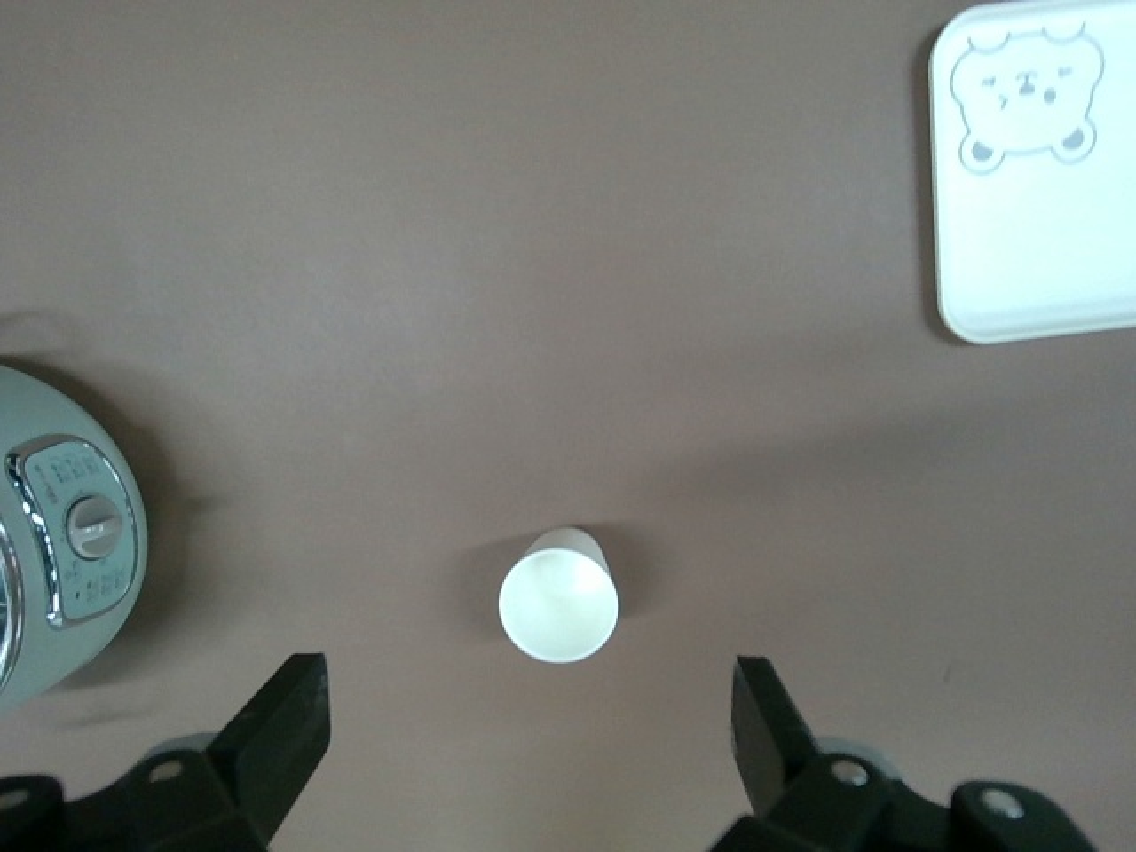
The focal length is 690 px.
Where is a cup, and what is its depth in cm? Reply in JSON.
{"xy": [558, 604], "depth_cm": 44.8}
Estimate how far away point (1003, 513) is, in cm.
51.5
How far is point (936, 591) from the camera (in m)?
0.525
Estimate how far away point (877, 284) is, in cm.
49.0
